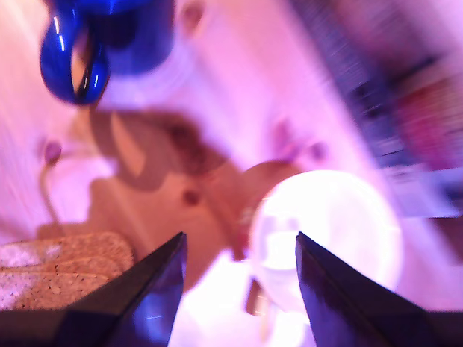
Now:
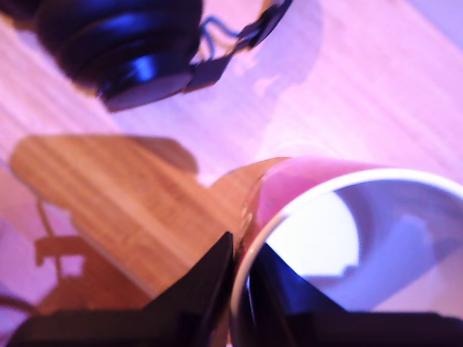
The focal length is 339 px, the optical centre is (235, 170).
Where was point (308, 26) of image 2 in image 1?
out of view
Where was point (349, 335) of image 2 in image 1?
on the gripper
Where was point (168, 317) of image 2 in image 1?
on the gripper
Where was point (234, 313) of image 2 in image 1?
moved
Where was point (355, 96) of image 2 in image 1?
out of view
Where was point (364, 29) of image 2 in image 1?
out of view
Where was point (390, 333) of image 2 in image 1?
on the gripper
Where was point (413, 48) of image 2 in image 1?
out of view
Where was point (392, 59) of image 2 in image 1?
out of view
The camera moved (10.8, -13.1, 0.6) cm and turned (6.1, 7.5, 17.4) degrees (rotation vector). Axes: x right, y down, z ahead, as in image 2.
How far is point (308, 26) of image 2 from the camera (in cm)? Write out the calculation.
Same point in image 1: out of view, so can't triangulate
Depth by eye ≈ 23.6 cm
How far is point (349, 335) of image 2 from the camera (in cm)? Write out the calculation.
Same point in image 1: it moves with the camera, so can't triangulate
Depth by eye ≈ 5.3 cm
